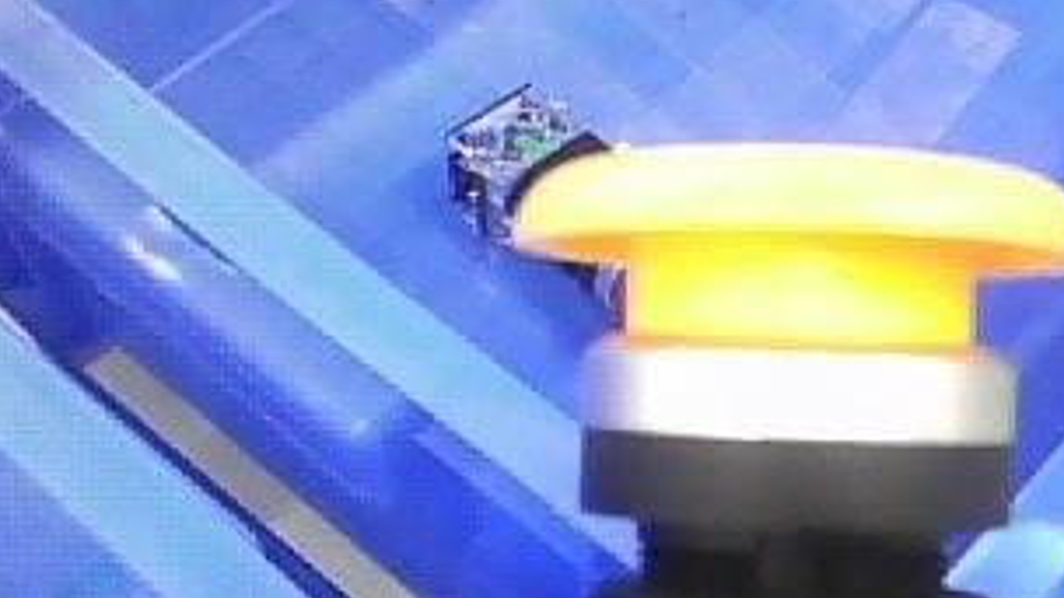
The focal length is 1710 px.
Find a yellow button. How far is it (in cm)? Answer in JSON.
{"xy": [764, 246], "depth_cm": 9.7}
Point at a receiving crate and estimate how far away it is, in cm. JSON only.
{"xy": [190, 1], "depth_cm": 49.8}
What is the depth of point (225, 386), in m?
0.340
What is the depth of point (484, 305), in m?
0.491
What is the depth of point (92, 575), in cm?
29.7
